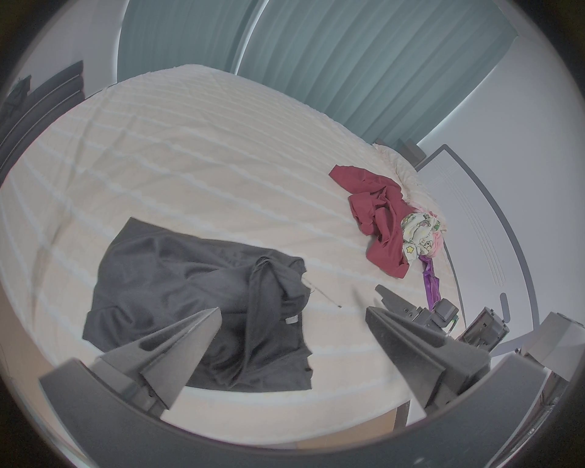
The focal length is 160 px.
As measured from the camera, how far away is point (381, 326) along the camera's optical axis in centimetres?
7.1

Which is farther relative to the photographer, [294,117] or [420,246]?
[294,117]

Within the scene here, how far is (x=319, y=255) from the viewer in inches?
11.96

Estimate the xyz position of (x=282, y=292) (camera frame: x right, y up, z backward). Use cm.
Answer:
(-1.4, -8.0, -21.1)

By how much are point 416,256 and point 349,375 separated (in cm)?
36.5

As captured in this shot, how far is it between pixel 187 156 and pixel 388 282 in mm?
560

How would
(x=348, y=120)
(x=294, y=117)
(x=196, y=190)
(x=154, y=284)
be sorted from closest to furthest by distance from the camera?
(x=154, y=284), (x=196, y=190), (x=294, y=117), (x=348, y=120)

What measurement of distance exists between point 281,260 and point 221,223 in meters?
0.115

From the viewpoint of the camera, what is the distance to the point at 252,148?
379mm

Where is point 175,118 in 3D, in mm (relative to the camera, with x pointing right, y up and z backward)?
(-325, 323, -314)

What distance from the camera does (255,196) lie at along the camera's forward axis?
0.304 metres

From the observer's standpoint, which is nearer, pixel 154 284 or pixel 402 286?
pixel 154 284

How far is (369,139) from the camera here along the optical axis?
52.35 inches

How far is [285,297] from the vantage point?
0.691 ft

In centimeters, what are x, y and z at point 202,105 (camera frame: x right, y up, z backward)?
(-30.2, 43.4, -39.4)

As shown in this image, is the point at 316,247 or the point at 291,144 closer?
the point at 316,247

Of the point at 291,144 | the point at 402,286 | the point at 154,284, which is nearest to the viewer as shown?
the point at 154,284

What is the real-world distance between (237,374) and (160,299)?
0.402 feet

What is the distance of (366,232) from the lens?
0.402 m

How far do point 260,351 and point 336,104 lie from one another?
1.612 m

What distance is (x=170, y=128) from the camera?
0.949ft

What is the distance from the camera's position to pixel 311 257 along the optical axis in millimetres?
294

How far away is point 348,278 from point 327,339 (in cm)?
12.8
